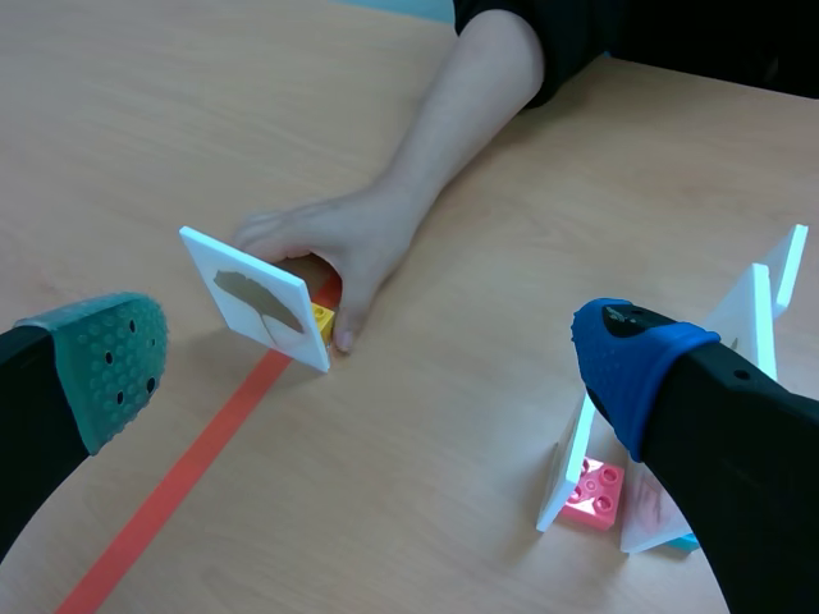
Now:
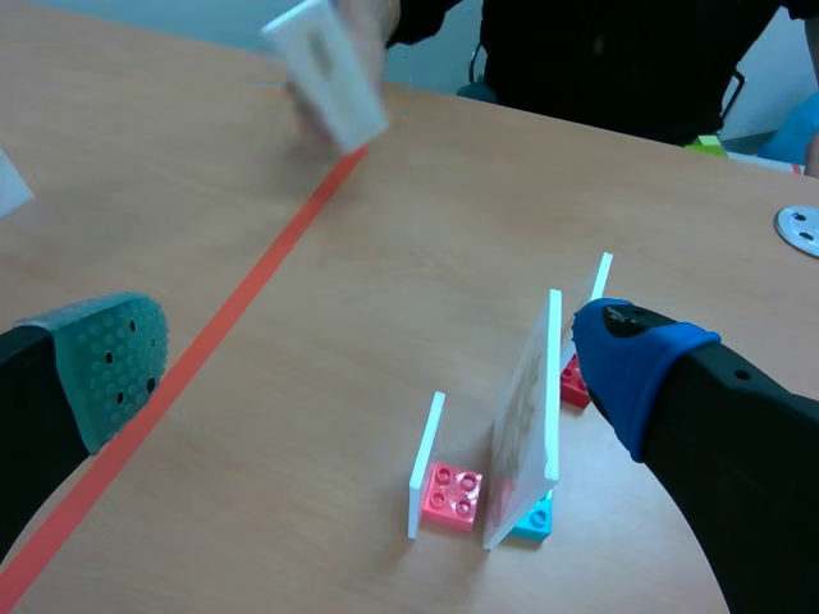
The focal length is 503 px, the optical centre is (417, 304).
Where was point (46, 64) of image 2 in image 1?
[168, 26]
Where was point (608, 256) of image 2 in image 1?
[802, 229]
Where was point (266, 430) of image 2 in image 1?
[383, 400]
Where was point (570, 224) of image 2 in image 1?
[717, 196]
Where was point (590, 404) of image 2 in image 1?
hidden
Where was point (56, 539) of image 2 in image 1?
[180, 489]
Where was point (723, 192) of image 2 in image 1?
out of view
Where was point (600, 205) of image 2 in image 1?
[754, 175]
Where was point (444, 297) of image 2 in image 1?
[573, 270]
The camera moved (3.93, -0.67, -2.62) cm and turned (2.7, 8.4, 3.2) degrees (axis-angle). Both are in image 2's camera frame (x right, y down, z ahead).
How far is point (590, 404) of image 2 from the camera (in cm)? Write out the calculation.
Same point in image 1: hidden, so can't triangulate
Estimated depth: about 37.2 cm
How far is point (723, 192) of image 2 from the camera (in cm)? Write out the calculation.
Same point in image 1: out of view, so can't triangulate
Estimated depth: about 53.3 cm
